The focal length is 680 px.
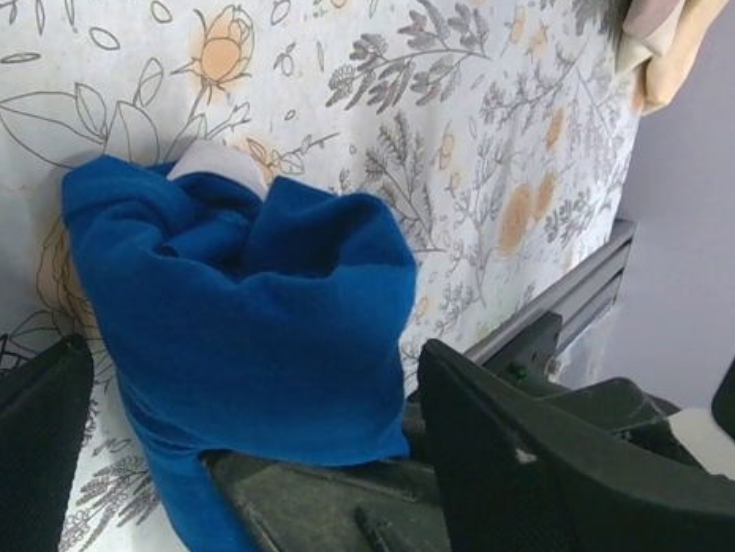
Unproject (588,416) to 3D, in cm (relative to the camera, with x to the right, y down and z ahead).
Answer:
(5.8, 3.8, 19.4)

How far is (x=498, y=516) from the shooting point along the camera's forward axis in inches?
4.14

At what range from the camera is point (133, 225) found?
121 millimetres

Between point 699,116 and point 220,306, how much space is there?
0.58m

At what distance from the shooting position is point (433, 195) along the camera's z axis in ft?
0.91

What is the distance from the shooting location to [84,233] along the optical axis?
0.12 m

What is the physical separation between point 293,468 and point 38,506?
0.174 ft

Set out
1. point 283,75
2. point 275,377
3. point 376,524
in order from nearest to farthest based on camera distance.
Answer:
point 275,377 < point 376,524 < point 283,75

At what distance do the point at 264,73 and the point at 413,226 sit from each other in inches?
4.41

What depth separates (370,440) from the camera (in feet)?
0.44

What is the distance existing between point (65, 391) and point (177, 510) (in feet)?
0.15

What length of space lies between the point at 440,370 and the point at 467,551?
0.03 m

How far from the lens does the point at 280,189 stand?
134 mm

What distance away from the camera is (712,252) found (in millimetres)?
625

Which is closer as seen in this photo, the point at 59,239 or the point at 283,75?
the point at 59,239

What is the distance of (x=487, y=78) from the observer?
286mm

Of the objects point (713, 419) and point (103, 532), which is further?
point (713, 419)

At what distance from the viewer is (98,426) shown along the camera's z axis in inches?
6.12

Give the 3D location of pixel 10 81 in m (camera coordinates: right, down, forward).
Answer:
(-0.063, -0.035, 0.112)

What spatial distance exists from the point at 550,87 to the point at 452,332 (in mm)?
131

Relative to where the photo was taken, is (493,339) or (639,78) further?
(639,78)

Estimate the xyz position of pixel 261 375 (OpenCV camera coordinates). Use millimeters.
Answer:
(-19, 18, 119)

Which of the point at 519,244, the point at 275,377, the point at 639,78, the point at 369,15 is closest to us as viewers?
the point at 275,377
